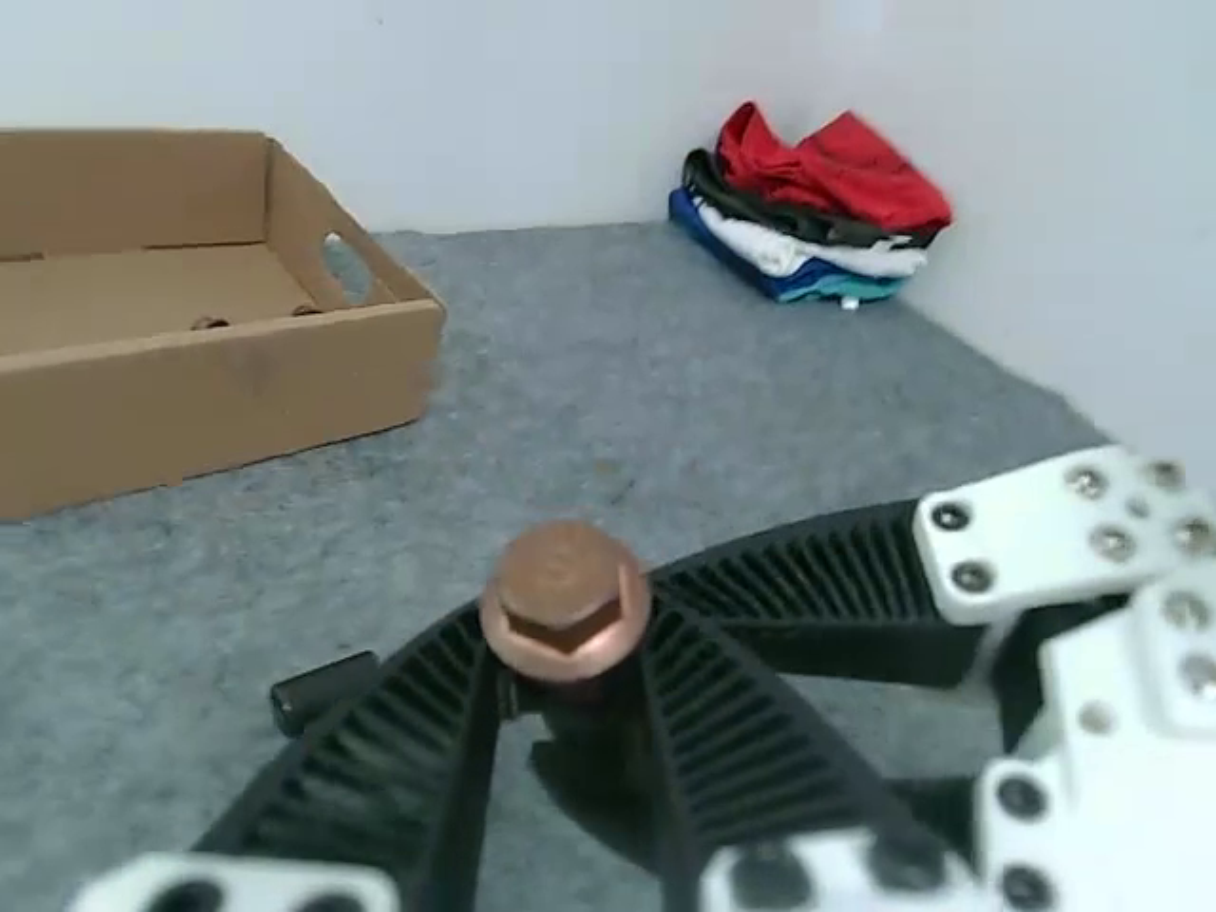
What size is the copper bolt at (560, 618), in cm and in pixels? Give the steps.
Real size ≈ 2.0 cm
Endpoints: (531, 676), (604, 532)
Apparent size = sqrt((604 - 531)^2 + (676 - 532)^2) = 161 px
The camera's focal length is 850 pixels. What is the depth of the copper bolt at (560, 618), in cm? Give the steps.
Depth = focal length * real size / apparent size = 850 * 2.0 / 161 = 10.6 cm
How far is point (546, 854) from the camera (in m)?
0.276
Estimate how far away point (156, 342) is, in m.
0.313
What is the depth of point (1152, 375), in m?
0.609
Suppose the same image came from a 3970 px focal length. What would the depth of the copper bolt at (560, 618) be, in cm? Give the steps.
Depth = focal length * real size / apparent size = 3970 * 2.0 / 161 = 49.3 cm
